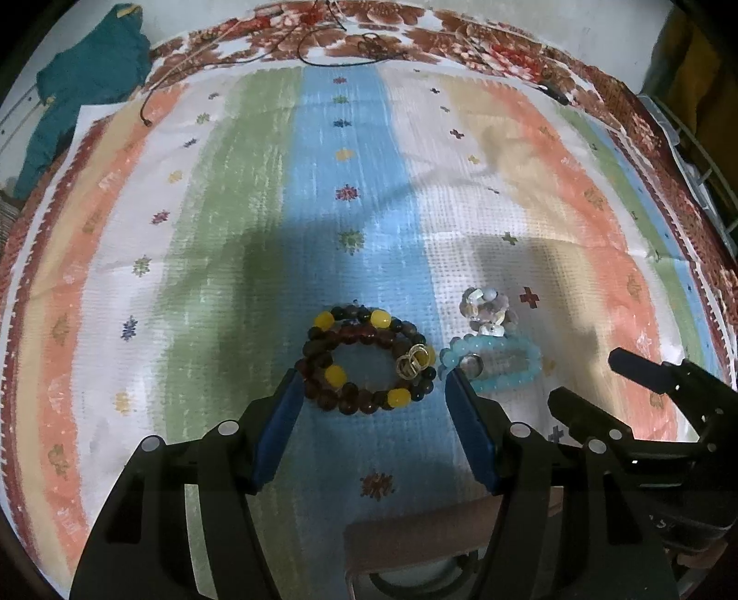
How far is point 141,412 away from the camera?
145 millimetres

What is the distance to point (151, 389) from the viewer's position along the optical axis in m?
0.153

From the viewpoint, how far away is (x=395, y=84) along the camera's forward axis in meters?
0.333

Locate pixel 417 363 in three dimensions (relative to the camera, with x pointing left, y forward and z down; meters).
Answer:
(-0.028, 0.181, 0.038)

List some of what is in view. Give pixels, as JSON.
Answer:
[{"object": "teal garment", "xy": [87, 78]}, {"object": "metal tray", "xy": [415, 554]}, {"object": "small metal ring", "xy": [412, 362]}, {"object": "light blue bead bracelet", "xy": [502, 364]}]

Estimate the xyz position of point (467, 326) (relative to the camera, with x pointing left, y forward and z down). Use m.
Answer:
(-0.069, 0.201, 0.016)

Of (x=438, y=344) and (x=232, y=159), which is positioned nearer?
(x=438, y=344)

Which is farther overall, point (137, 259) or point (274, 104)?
point (274, 104)

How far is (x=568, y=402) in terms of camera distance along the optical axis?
0.369 ft

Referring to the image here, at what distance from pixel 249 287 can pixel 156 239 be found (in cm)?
11.9

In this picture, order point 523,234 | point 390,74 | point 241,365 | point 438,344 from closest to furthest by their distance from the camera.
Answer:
point 241,365
point 438,344
point 523,234
point 390,74

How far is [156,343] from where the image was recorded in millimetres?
167

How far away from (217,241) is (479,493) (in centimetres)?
28.0

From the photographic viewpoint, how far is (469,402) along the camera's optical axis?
9.2 cm

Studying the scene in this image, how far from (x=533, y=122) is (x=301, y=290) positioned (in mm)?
458

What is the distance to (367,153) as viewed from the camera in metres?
0.261

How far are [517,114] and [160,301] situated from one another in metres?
0.538

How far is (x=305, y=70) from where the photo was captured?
33.5 cm
